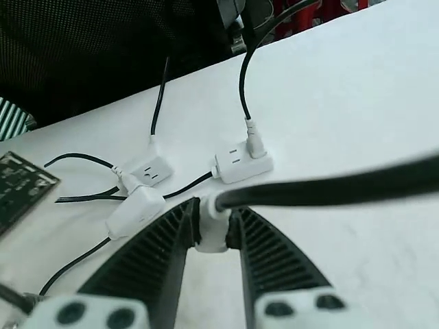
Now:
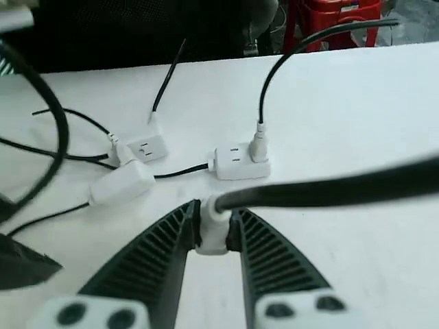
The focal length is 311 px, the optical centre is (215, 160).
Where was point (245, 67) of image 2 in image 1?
[229, 68]
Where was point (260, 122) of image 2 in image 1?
[248, 118]
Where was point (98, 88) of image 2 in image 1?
[98, 127]
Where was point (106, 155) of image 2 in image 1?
[116, 188]
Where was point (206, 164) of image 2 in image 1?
[209, 173]
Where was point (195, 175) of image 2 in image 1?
[202, 185]
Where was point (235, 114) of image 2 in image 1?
[229, 116]
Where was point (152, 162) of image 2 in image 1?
[159, 184]
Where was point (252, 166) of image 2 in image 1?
[253, 163]
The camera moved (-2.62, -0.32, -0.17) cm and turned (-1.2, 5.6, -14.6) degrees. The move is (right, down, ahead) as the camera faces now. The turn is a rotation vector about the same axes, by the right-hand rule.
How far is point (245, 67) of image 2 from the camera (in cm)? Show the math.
Match in image 1: (229, 68)
Lens distortion: small
With the camera's turn undone = (229, 68) rotated by (1.2, -5.6, 14.6) degrees = (223, 64)
Parallax in x = 223 − 245 = -22 px
Pixels from centre = 223 − 215 = 8 px
Depth = (focal length × move right − pixels from centre × move ahead) / parallax = (311 × (-2.62) − 8 × (-0.17)) / (-22) = (-814.82 − (-1.36)) / (-22) = -813.46 / (-22) = 37.0 cm
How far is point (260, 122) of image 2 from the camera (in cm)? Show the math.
Match in image 1: (248, 118)
Lens distortion: small
With the camera's turn undone = (248, 118) rotated by (1.2, -5.6, 14.6) degrees = (228, 118)
Parallax in x = 228 − 260 = -32 px
Pixels from centre = 228 − 215 = 13 px
Depth = (focal length × move right − pixels from centre × move ahead) / parallax = (311 × (-2.62) − 13 × (-0.17)) / (-32) = (-814.82 − (-2.21)) / (-32) = -812.61 / (-32) = 25.4 cm
